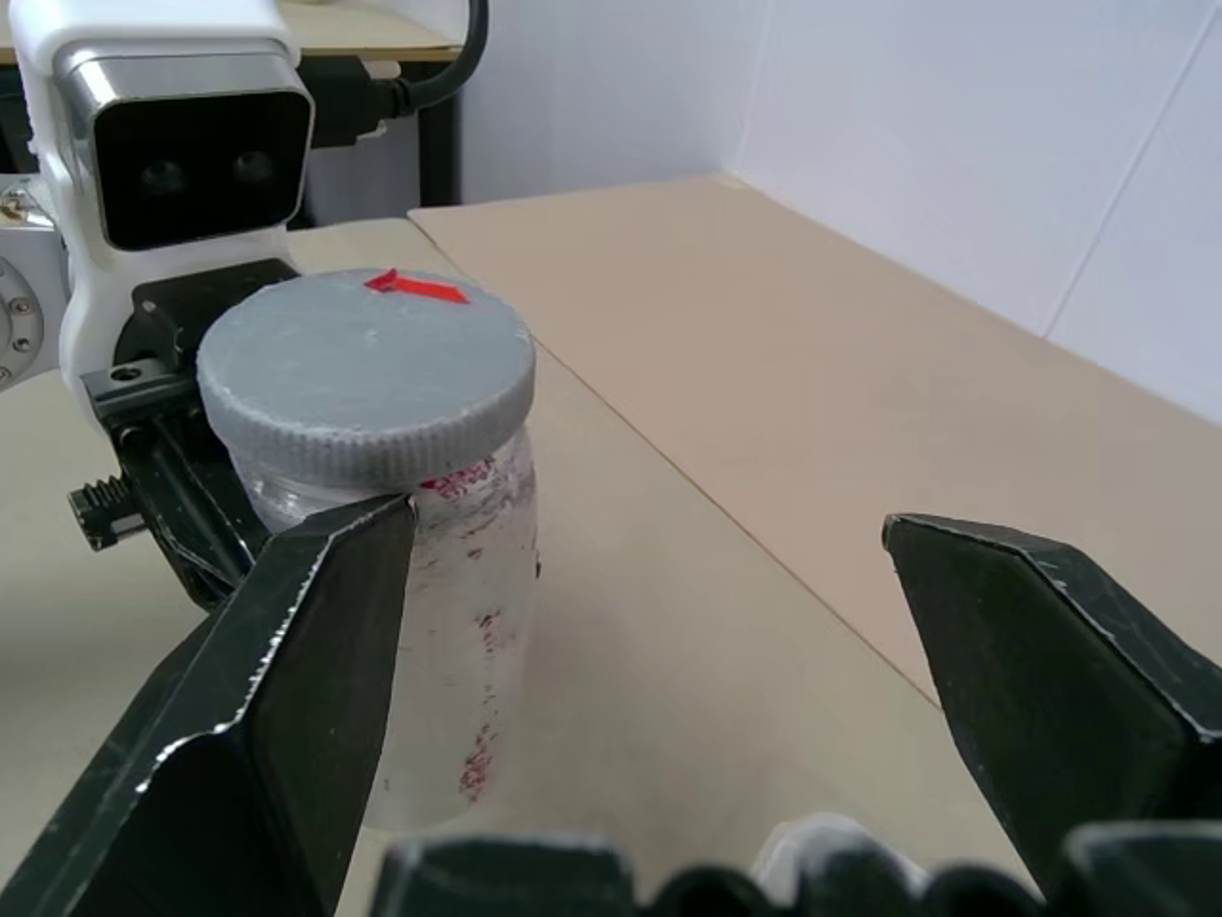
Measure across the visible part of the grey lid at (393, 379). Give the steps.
Real size ≈ 5.1 cm
Edge pixels: (198, 373), (532, 384)
Size in the image = √((532 - 198)² + (384 - 373)²) = 334 px
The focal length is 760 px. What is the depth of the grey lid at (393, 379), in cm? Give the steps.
Distance = focal length × real size / size in the image = 760 × 5.1 / 334 = 11.6 cm
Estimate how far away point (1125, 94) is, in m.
0.572
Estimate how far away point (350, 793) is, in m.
0.074
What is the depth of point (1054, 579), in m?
0.072
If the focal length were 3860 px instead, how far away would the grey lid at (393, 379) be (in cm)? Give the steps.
Distance = focal length × real size / size in the image = 3860 × 5.1 / 334 = 58.9 cm
